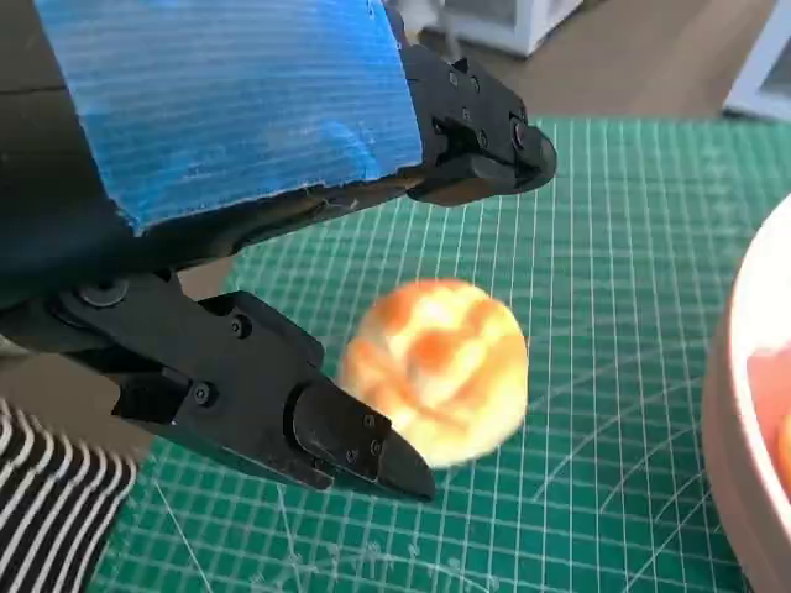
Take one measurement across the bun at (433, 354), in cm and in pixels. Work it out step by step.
Real span ≈ 7.5 cm
Opposite edges: (375, 303), (517, 428)
Span in the image = √((517 - 375)² + (428 - 303)²) = 189 px
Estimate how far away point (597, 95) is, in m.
1.264
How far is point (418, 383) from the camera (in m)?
0.178
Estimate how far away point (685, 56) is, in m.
1.306
